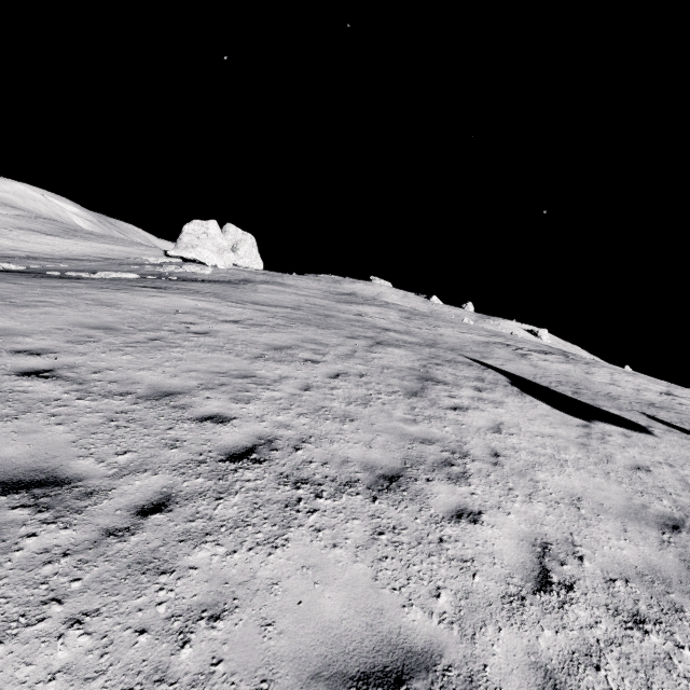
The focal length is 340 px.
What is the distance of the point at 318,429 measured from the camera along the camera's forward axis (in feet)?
20.3

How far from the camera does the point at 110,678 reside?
2355 millimetres

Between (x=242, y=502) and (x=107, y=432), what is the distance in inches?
90.0

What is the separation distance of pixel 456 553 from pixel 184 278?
25.7 metres

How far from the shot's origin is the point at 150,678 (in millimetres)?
2404

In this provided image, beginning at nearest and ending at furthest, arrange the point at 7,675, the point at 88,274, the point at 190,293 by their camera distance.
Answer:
the point at 7,675, the point at 190,293, the point at 88,274

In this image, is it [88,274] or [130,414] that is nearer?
[130,414]

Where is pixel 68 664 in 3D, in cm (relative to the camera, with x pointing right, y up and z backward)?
(-190, -220, -238)

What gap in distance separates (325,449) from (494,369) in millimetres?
11177

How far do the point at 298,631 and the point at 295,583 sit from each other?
0.43 metres

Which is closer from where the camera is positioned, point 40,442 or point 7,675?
point 7,675

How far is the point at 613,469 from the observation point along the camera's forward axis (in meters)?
7.41

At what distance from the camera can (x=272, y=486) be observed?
178 inches

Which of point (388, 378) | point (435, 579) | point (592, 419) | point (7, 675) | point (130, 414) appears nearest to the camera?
point (7, 675)

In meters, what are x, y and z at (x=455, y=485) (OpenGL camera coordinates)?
(1.75, -2.23, -5.48)

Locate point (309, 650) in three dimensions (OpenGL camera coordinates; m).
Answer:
(-0.28, -2.48, -2.80)

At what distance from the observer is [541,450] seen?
7.51m

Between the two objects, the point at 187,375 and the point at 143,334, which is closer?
the point at 187,375

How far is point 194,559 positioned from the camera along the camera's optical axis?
3338 millimetres

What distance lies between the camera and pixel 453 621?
10.9 ft

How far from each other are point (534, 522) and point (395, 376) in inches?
216

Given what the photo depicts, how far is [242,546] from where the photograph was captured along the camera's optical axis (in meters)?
3.59

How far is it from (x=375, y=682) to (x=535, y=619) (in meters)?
1.92
